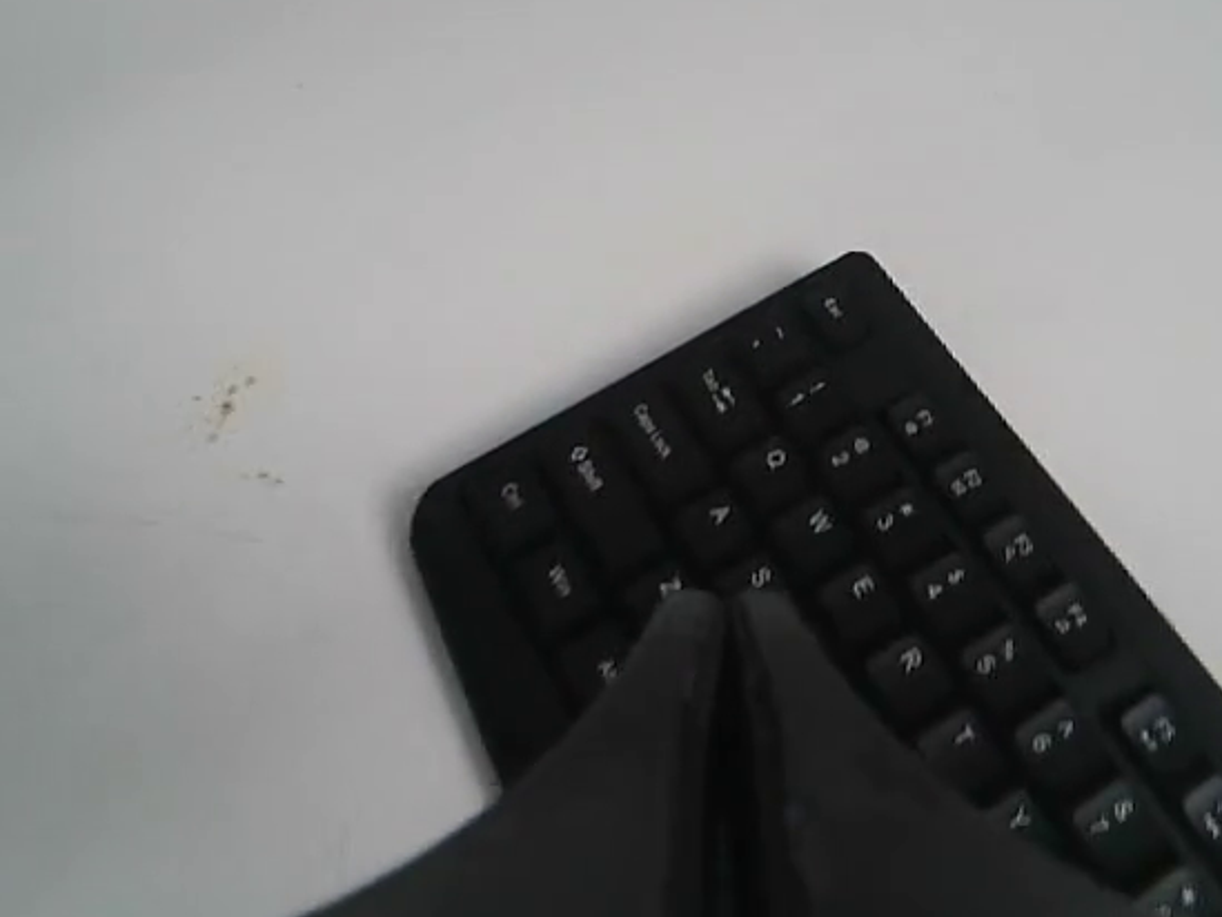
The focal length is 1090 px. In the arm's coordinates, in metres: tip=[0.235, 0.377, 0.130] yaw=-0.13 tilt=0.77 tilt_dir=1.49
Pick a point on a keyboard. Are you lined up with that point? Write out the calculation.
Keyboard: pixel (809, 452)
Going straight down, the gripper lands at: (731, 823)
Offset right in the picture ≈ 0.018 m
Offset up in the picture ≈ 0.084 m
Picture right, in the arm's axes = (cos(yaw), sin(yaw)) = (cos(-0.13), sin(-0.13)) = (0.992, -0.130)
Picture up, in the arm's axes = (-sin(yaw), cos(yaw)) = (0.130, 0.992)
Move = offset right × picture right + offset up × picture up = 0.018 × (0.992, -0.130) + 0.084 × (0.130, 0.992) = (0.029, 0.081) m
Goal = tip + move = (0.235, 0.377) + (0.029, 0.081) = (0.264, 0.458) m
Length of the move = √(0.029² + 0.081²) = 0.086 m
Lined up (within 0.02 m)? 0.086 ≥ 0.02, so no
